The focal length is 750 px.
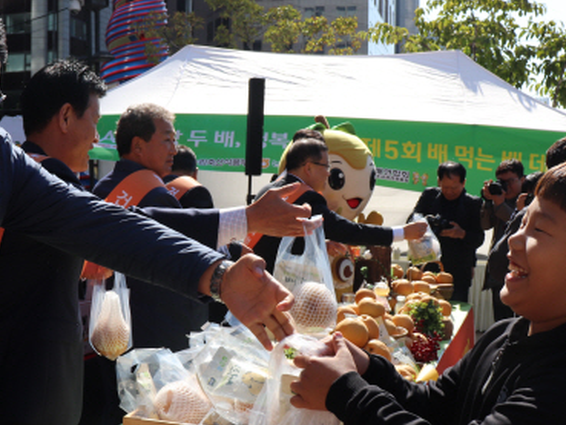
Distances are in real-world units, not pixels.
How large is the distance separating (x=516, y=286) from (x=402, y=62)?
8.04 metres

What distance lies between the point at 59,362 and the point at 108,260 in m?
0.59

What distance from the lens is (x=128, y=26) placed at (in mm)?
26936

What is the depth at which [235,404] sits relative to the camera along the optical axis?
208cm

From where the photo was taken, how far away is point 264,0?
62360 mm

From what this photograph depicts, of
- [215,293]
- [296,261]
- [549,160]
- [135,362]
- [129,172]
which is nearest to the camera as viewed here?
[215,293]

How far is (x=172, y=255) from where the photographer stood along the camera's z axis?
76.1 inches

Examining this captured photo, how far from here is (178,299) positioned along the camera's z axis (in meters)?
3.77

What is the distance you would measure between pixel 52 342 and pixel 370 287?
11.0 feet

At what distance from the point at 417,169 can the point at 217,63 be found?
278 cm

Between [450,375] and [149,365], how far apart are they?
2.84ft

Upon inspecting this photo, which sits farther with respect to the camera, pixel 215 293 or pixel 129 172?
pixel 129 172

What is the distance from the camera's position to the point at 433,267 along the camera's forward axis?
818cm

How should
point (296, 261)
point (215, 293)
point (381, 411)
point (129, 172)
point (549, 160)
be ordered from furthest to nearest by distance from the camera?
point (549, 160) → point (129, 172) → point (296, 261) → point (215, 293) → point (381, 411)

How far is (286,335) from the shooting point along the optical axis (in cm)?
185

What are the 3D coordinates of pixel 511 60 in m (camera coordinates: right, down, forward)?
(4.73, -3.15, 16.47)

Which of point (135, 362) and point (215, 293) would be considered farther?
point (135, 362)

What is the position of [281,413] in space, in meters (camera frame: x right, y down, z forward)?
(0.00, 0.44, 1.63)

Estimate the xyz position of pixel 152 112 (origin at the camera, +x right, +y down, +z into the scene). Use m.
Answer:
(-0.68, -0.52, 3.87)

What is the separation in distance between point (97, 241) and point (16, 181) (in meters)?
0.27

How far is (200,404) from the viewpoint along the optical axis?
201cm

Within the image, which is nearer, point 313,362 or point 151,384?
point 313,362

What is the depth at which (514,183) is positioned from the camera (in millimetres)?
8677
